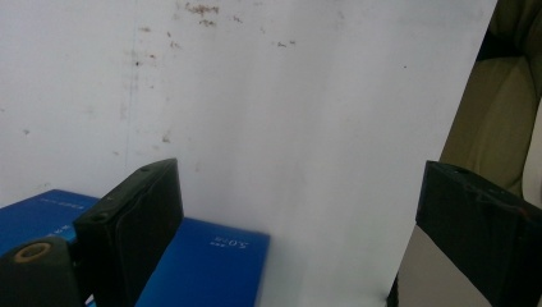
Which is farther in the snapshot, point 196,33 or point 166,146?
point 166,146

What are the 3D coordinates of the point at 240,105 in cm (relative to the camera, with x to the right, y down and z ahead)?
(-2.8, -4.5, 26.0)

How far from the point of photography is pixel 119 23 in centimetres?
25.5

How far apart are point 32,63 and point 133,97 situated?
108 mm

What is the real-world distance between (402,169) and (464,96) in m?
0.17

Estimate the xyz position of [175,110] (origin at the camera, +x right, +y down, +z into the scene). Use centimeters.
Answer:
(-9.2, -4.2, 26.8)

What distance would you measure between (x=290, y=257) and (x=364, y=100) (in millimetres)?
175

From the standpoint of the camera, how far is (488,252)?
0.07 m

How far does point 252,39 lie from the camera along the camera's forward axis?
24.5 centimetres

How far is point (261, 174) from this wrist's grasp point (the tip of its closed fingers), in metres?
0.16

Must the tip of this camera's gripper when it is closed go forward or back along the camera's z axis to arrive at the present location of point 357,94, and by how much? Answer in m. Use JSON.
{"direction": "forward", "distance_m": 0.133}

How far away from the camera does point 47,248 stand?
0.197ft

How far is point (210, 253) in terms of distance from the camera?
0.802 feet

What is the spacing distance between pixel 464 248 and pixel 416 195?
0.21m

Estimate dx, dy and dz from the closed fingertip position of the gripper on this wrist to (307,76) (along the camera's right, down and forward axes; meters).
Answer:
(0.023, -0.077, 0.134)

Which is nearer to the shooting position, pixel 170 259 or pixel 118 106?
pixel 170 259

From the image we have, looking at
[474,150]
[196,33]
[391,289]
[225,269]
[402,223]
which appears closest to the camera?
[225,269]

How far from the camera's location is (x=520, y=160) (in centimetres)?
31.7

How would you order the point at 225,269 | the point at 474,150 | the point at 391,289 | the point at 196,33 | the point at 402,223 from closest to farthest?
the point at 225,269, the point at 196,33, the point at 402,223, the point at 391,289, the point at 474,150

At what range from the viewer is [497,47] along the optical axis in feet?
1.22

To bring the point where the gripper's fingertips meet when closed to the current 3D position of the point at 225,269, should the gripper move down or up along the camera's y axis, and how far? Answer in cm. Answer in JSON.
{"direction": "down", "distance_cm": 8.8}

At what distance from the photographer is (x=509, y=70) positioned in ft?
1.09

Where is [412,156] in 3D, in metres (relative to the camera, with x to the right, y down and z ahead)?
(0.130, 0.003, 0.255)

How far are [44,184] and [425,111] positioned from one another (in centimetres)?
39.8

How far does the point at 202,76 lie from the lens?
10.13 inches

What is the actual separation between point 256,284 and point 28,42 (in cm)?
31.2
